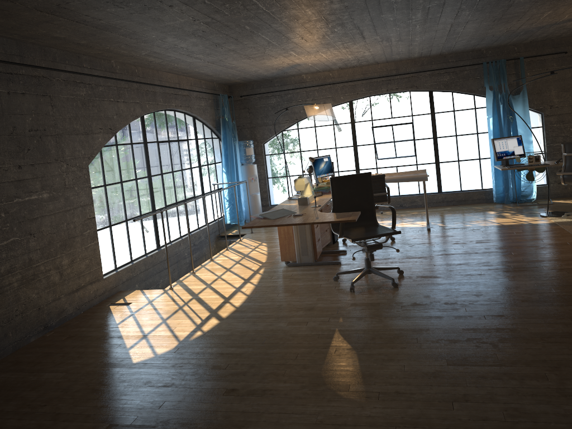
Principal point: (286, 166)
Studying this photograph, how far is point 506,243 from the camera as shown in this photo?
5.51 meters

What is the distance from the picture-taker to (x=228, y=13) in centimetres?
408

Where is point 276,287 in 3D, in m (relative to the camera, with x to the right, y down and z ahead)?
(-0.10, 1.18, 4.80)

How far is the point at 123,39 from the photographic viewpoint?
4.61 m

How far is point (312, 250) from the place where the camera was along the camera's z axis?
546 cm

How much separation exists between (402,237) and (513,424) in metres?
4.09

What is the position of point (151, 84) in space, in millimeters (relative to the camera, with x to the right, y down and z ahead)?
(-1655, -1010, 6073)

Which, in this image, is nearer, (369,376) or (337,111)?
(369,376)

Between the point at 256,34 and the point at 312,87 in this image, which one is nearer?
the point at 256,34

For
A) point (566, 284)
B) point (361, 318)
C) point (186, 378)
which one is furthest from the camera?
point (566, 284)

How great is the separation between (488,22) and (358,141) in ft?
55.0

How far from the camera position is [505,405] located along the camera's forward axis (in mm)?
2451

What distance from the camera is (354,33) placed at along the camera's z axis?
18.2 ft

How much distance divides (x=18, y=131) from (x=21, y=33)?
81 cm

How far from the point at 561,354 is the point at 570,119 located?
5.95 m

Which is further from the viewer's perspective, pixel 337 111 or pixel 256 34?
pixel 337 111

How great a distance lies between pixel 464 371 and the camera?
9.25 ft

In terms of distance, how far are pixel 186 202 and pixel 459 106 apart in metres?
16.3

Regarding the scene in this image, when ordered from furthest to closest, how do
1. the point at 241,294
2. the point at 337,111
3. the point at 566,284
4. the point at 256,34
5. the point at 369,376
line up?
the point at 337,111 → the point at 256,34 → the point at 241,294 → the point at 566,284 → the point at 369,376

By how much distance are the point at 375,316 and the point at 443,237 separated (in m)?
2.68

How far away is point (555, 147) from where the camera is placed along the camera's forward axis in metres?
7.86

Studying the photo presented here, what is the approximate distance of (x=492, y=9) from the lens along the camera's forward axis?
508 centimetres

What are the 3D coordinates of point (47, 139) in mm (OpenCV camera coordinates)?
(-2156, -246, 4461)
